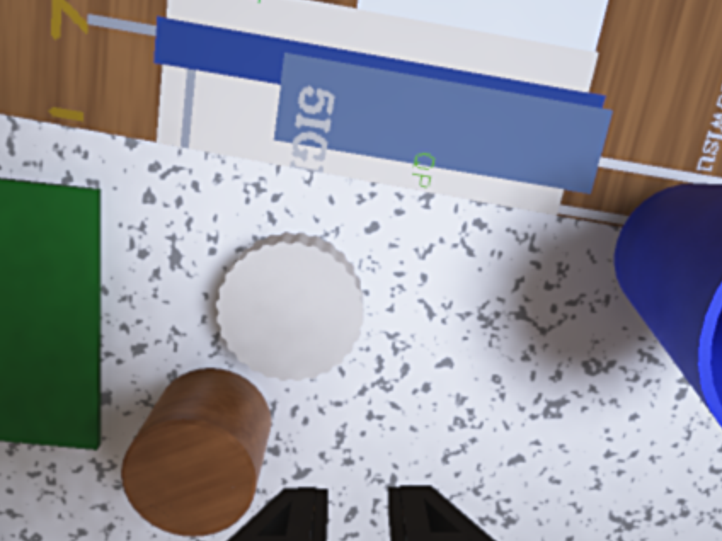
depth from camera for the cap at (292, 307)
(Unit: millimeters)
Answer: I'd say 249mm.
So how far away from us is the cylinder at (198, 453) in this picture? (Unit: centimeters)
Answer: Somewhere near 23cm.
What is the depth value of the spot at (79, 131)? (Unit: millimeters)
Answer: That's 249mm.
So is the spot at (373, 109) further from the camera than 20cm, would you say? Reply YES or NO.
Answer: YES
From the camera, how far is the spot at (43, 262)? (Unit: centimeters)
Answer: It's 26cm away.
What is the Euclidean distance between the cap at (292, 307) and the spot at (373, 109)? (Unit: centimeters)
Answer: Approximately 8cm.
